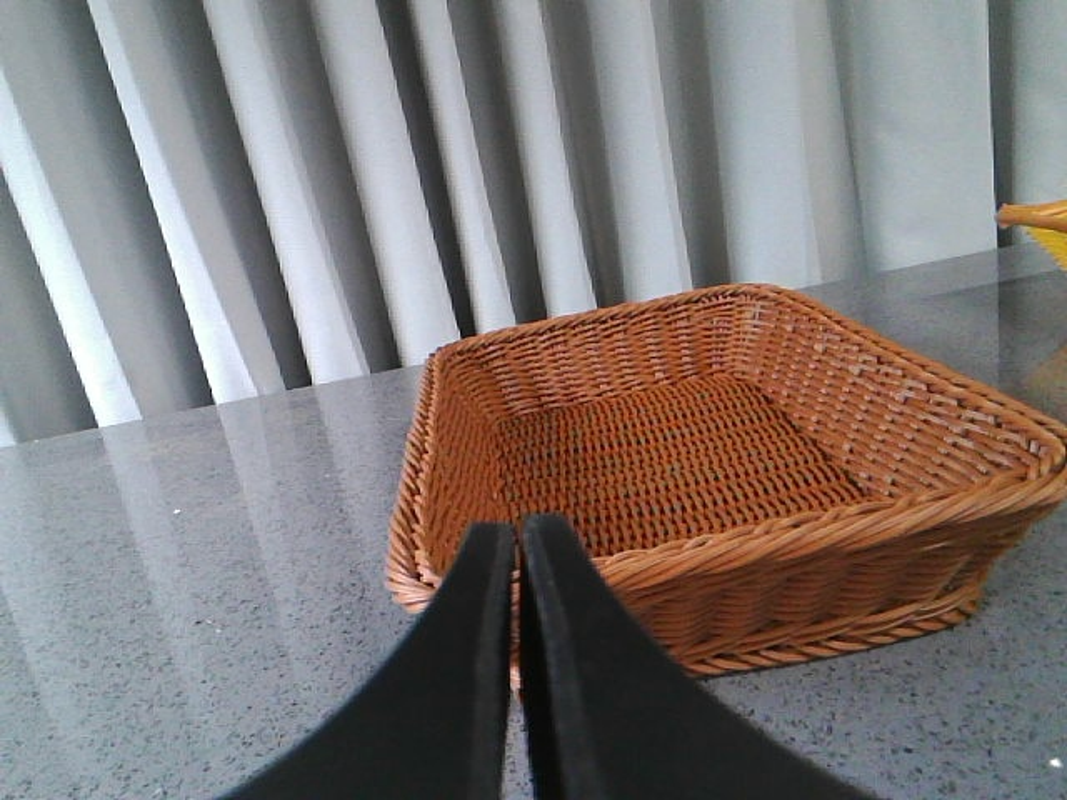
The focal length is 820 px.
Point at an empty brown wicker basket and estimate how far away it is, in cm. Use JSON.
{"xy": [934, 499], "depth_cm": 25.9}
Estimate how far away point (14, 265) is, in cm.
75.7
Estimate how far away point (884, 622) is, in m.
0.292
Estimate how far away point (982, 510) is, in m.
0.255
